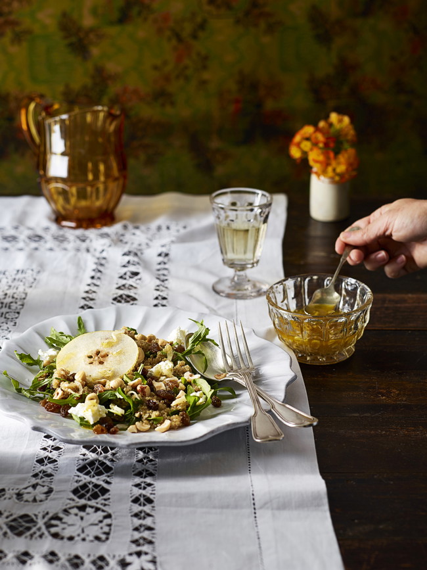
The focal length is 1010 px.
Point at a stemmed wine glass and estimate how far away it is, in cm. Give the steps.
Location: (240, 238)
Opposite edges: (239, 298), (242, 188)
Size in pixels = √((242 - 239)² + (298 - 188)²) = 110 px
True size ≈ 13.5 cm
Depth = focal length · true size / size in pixels = 1010 · 13.5 / 110 = 124.0 cm
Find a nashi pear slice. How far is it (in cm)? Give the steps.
Location: (100, 354)
Opposite edges: (56, 357), (138, 352)
Size in pixels = √((138 - 56)² + (357 - 352)²) = 82 px
True size ≈ 7.8 cm
Depth = focal length · true size / size in pixels = 1010 · 7.8 / 82 = 96.1 cm
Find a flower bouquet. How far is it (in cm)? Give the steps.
Location: (328, 148)
Opposite edges: (300, 129), (357, 167)
Size in pixels = √((357 - 300)² + (167 - 129)²) = 69 px
True size ≈ 9.8 cm
Depth = focal length · true size / size in pixels = 1010 · 9.8 / 69 = 143.4 cm
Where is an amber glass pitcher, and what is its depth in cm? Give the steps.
Location: (77, 158)
Opposite edges: (56, 103), (102, 225)
Size in pixels = √((102 - 56)² + (225 - 103)²) = 130 px
True size ≈ 18.3 cm
Depth = focal length · true size / size in pixels = 1010 · 18.3 / 130 = 142.2 cm
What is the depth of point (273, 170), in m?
1.947
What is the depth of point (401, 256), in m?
1.238
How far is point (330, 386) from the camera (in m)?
0.998
